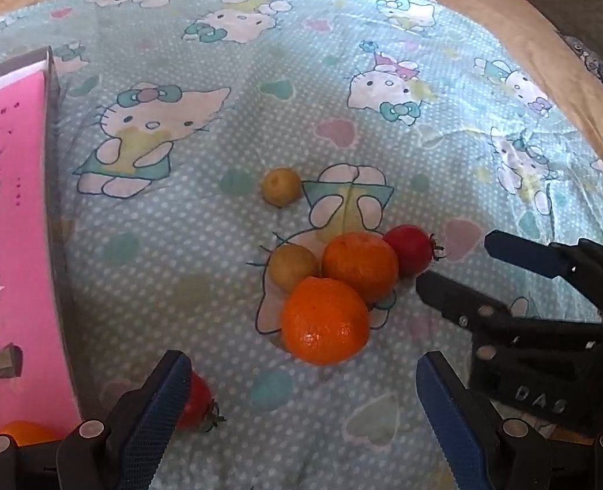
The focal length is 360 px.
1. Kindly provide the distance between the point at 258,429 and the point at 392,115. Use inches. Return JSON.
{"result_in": 10.1}
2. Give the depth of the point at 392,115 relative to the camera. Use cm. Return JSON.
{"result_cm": 28.2}
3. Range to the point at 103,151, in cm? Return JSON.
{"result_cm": 20.2}
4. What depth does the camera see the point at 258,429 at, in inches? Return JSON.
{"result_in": 6.0}
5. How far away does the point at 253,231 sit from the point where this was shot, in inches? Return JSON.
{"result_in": 8.0}
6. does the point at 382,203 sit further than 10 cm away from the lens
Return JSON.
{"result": true}
